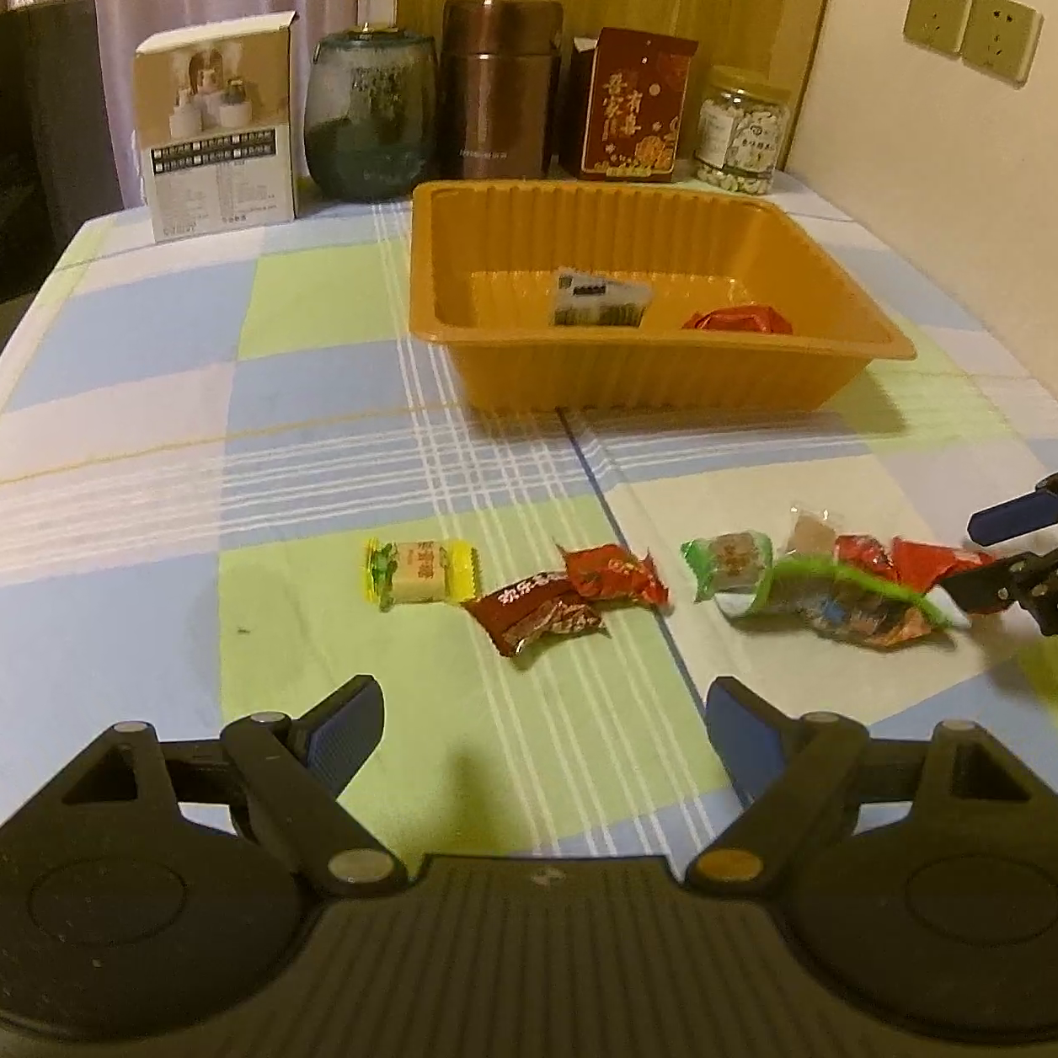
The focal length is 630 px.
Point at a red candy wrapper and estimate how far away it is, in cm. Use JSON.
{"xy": [606, 572], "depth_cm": 24.4}
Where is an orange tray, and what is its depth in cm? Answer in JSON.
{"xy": [489, 245], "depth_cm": 41.2}
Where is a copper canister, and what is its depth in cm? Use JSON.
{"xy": [499, 47], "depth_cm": 43.2}
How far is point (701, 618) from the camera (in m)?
0.26
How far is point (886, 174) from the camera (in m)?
0.55
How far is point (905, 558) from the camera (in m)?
0.27
